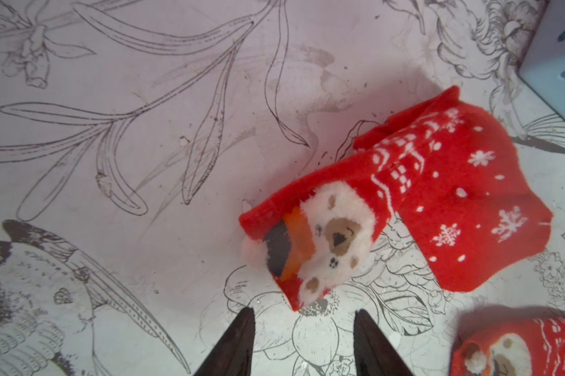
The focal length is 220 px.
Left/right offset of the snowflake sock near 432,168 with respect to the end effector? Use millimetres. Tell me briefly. About 80 mm right.
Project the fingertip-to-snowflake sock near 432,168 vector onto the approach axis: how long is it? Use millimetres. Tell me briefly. About 70 mm.
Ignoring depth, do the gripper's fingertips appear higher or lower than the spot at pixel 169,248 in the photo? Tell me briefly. In the photo, the gripper's fingertips appear lower than the spot at pixel 169,248.
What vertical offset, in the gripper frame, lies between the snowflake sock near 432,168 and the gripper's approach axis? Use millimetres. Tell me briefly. Just 39 mm up.
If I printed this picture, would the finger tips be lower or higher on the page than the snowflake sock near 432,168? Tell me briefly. In the picture, the finger tips appear lower than the snowflake sock near 432,168.
